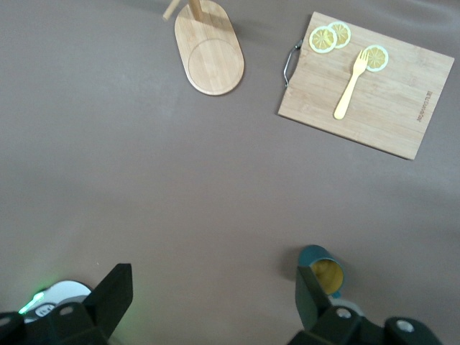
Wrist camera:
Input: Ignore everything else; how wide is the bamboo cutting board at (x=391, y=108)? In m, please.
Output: My estimate is 0.241 m.
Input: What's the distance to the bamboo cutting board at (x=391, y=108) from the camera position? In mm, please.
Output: Depth: 626 mm.
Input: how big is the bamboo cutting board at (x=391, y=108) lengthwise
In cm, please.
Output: Approximately 34.9 cm.
